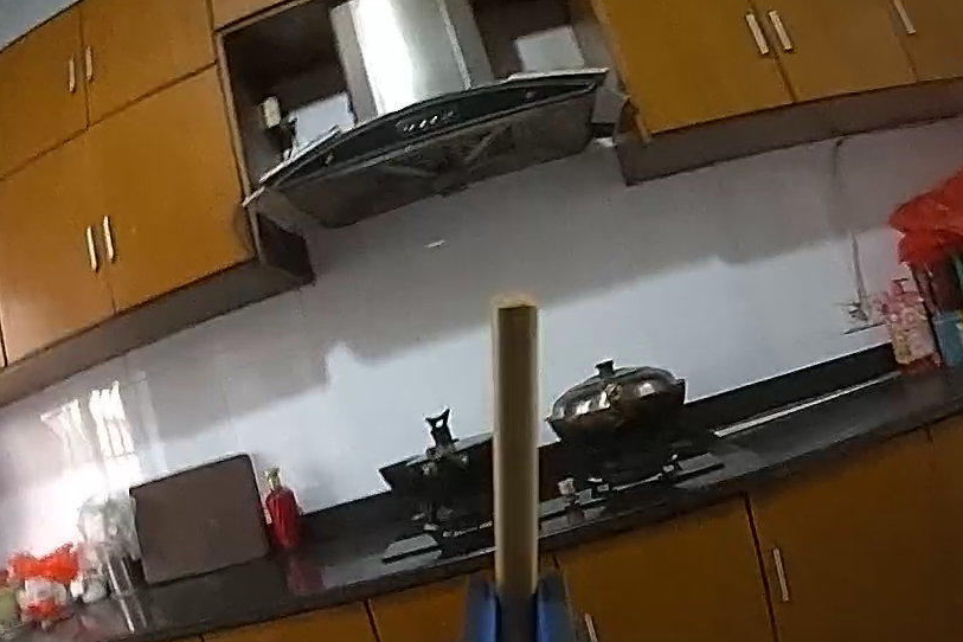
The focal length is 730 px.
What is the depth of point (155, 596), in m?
1.71
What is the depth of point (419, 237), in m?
1.89
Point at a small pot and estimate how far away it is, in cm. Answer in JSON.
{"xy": [612, 402], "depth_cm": 150.3}
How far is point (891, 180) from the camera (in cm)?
180.3
